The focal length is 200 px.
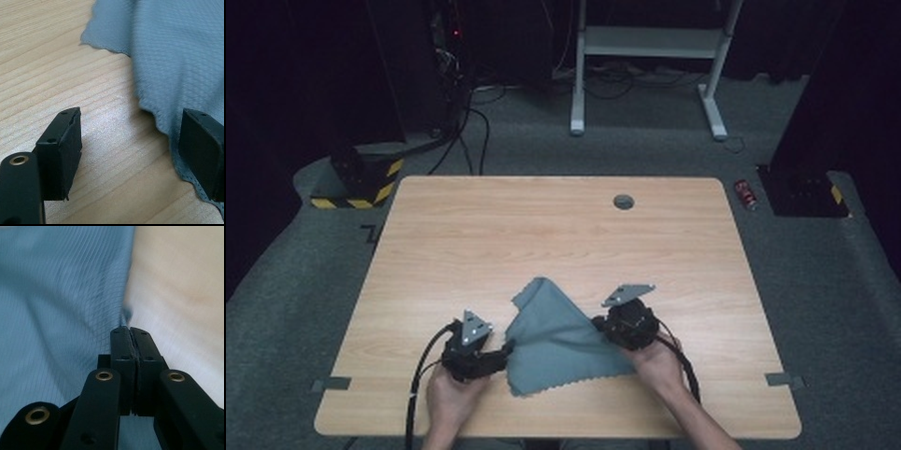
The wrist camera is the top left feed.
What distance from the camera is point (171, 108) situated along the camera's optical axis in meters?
0.100

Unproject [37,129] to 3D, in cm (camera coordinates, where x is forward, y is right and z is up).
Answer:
(11.4, -4.2, -1.0)

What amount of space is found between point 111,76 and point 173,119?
0.054 m

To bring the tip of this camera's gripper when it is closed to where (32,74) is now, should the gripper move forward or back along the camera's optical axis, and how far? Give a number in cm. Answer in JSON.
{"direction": "forward", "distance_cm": 2.1}

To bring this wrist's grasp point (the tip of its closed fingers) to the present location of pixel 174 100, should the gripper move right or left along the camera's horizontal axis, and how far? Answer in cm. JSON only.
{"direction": "right", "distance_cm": 2.3}

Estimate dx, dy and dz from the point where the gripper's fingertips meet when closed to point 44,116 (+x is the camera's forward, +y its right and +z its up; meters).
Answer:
(0.005, -0.049, 0.005)

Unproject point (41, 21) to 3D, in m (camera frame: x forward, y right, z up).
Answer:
(0.164, -0.057, 0.074)

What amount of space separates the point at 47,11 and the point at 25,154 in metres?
0.145

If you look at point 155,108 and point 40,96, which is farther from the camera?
point 40,96

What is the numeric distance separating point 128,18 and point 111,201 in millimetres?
140

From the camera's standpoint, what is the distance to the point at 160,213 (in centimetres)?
9.3

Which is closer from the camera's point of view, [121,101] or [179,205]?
[179,205]

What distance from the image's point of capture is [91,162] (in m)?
0.105

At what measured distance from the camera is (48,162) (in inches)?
2.65

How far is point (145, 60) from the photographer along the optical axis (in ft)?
0.373

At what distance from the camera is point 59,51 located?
0.146m

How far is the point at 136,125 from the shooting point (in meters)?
0.116

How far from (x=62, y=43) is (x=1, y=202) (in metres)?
0.125

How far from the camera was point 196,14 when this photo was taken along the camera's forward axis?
0.158m

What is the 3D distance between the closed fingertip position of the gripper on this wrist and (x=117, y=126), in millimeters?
7

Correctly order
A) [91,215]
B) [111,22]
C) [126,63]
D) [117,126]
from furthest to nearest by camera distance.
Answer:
[111,22]
[126,63]
[117,126]
[91,215]

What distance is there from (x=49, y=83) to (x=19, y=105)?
0.077 feet

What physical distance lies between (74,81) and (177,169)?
8.1 centimetres

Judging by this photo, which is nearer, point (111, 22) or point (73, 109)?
point (73, 109)

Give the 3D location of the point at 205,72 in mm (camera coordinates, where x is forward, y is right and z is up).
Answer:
(111, 51, 22)

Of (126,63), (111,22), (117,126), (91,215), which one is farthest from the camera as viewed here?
(111,22)

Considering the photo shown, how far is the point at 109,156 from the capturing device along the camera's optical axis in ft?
0.350
